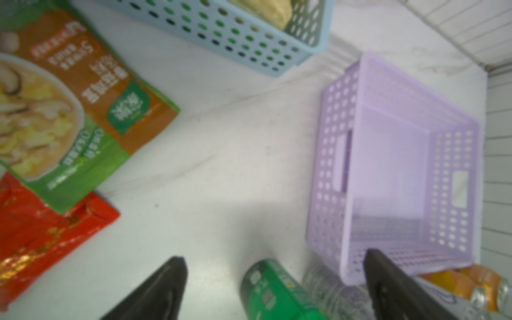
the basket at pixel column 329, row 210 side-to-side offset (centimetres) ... right: 8.1
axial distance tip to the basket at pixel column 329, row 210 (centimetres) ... 11.4
